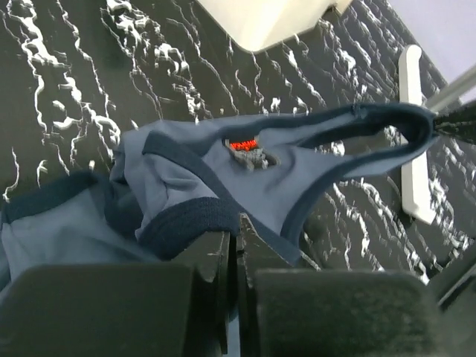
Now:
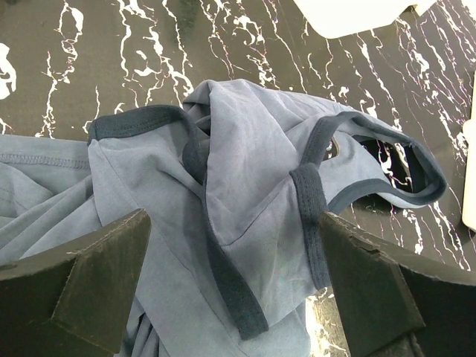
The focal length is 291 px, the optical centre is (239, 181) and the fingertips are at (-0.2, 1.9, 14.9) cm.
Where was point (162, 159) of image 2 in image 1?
[80, 228]
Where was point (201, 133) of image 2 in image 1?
[121, 190]
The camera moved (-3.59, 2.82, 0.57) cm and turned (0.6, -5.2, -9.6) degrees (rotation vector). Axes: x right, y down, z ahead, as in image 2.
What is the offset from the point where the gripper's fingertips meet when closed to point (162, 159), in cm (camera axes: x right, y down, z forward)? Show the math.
In image 1: (80, 228)
Lens distortion: small
Without the rotation = (80, 228) rotated by (-0.6, 5.2, 9.6) degrees = (107, 205)
Disparity in x = 107 - 162 = -55 px
Pixels from centre = 107 - 239 = -132 px
Depth = (focal length · move right - pixels from centre · move ahead) / disparity = (291 · (-3.59) - (-132) · 0.57) / (-55) = (-1044.69 - (-75.24)) / (-55) = -969.45 / (-55) = 17.6 cm
Right of the camera = (x - centre x) · depth / focal length = (162 - 239) · 17.6 / 291 = -4.7 cm
Down from the camera = (y - centre y) · depth / focal length = (159 - 181) · 17.6 / 291 = -1.3 cm
From the fingertips = (right, down, depth) - fingertips = (-4.7, -1.3, 17.6) - (-0.2, 1.9, 14.9) = (-4.5, -3.2, 2.7) cm
Between the fingers? no
